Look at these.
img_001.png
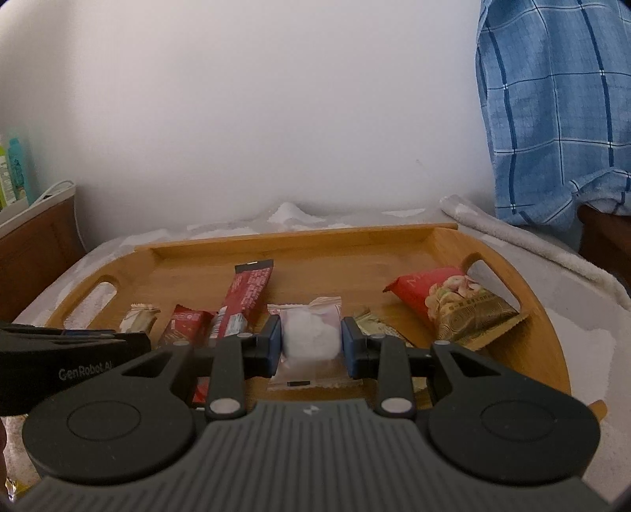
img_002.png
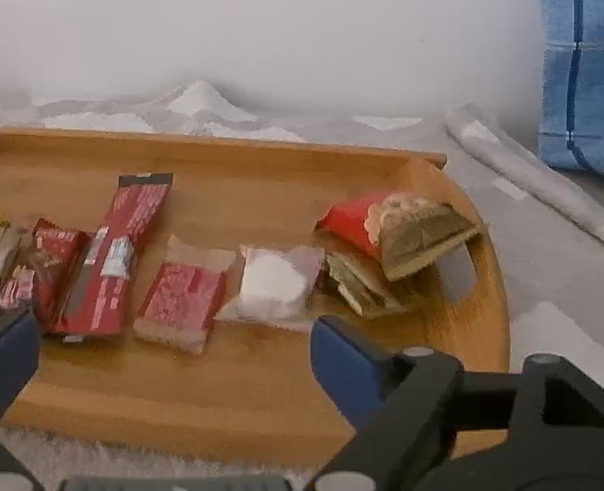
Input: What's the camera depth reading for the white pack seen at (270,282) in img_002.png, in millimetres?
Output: 284
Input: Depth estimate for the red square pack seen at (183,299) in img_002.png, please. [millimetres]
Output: 283
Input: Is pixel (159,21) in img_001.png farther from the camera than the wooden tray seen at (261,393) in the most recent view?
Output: Yes.
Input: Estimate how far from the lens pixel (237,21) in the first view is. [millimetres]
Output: 359
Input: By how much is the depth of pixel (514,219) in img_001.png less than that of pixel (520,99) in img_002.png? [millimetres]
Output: 228
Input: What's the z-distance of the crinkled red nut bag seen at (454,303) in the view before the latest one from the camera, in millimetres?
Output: 149
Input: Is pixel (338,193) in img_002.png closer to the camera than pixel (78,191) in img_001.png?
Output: Yes.
